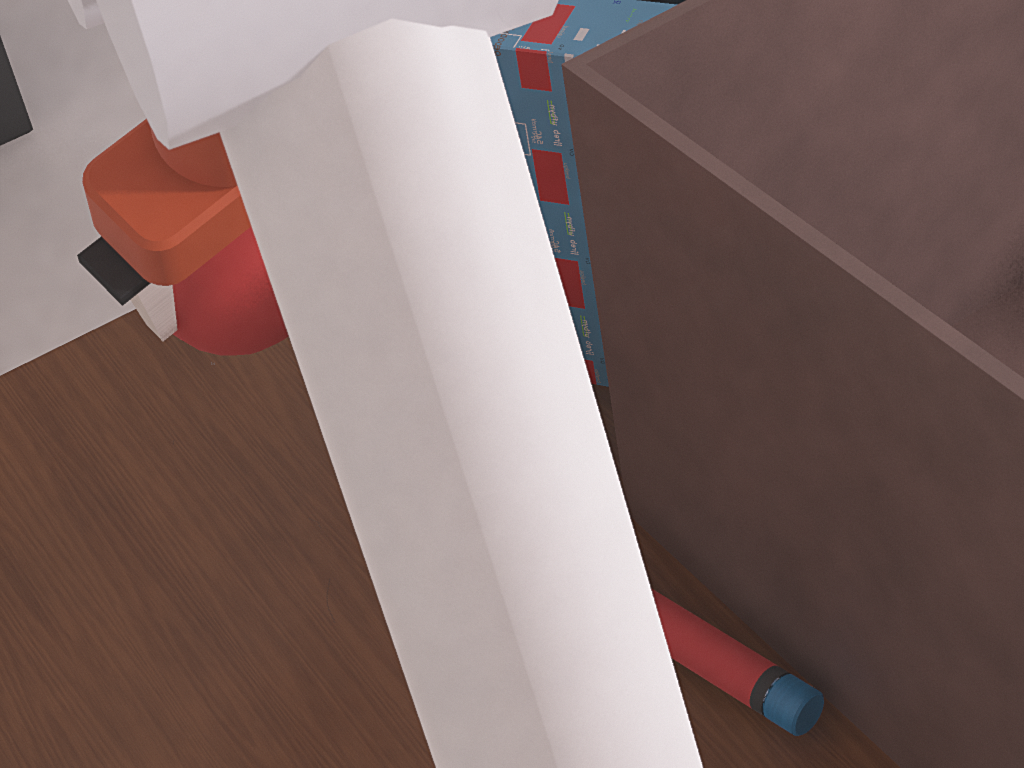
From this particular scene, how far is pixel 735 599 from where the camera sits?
2.743ft

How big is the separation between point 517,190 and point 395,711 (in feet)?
1.366

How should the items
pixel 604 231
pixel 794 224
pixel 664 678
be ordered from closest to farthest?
pixel 664 678, pixel 794 224, pixel 604 231

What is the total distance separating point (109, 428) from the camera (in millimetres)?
969

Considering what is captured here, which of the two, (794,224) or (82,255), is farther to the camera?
(82,255)

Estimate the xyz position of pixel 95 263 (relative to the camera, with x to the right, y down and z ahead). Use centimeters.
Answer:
(-13.4, -3.9, 70.8)

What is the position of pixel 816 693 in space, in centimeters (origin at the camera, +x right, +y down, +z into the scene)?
(10.9, 11.1, 79.0)

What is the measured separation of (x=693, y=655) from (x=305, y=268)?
1.323 feet

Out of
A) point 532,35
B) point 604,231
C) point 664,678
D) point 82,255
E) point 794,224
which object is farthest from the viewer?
point 532,35

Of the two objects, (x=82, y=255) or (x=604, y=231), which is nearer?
(x=82, y=255)

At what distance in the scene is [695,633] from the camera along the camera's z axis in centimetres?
81.5

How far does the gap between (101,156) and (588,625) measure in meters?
0.291

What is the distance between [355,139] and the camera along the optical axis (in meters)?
0.428

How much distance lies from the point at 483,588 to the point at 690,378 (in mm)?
322

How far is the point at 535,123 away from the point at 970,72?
0.170m

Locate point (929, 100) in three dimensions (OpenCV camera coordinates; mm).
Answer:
(161, -109, 852)

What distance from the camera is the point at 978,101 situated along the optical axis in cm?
86.9

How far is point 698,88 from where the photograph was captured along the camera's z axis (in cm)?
77.6

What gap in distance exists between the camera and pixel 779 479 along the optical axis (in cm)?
75.2

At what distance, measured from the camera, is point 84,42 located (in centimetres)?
234.0

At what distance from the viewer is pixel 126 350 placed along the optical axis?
1007 millimetres

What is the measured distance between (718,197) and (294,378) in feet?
1.092
